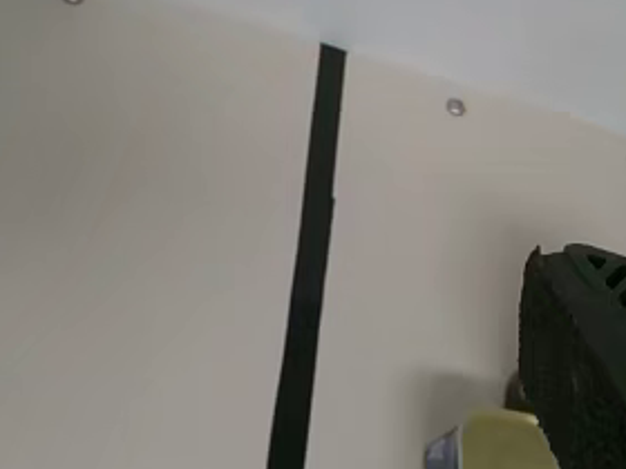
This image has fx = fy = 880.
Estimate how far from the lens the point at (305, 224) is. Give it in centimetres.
about 50.9 centimetres
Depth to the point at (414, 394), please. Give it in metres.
about 0.483 metres
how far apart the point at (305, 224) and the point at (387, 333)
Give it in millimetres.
about 78 millimetres
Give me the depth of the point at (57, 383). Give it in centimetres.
about 42.4 centimetres
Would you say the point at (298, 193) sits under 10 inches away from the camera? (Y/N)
N
